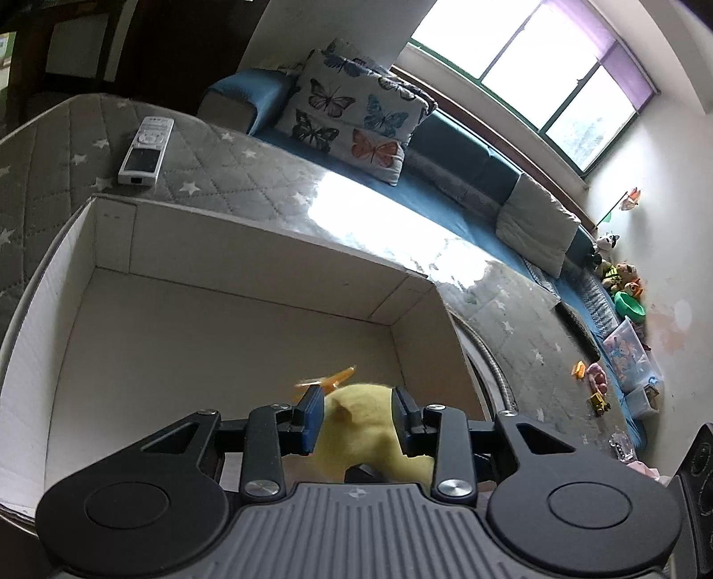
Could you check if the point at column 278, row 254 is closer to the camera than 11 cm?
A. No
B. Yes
A

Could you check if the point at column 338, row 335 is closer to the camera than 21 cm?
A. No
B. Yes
A

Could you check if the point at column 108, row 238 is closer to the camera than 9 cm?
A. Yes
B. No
B

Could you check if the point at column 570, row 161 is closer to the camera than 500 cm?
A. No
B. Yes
B

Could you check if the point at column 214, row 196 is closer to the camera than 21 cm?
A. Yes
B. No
B

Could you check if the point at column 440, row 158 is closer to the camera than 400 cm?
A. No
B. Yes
B

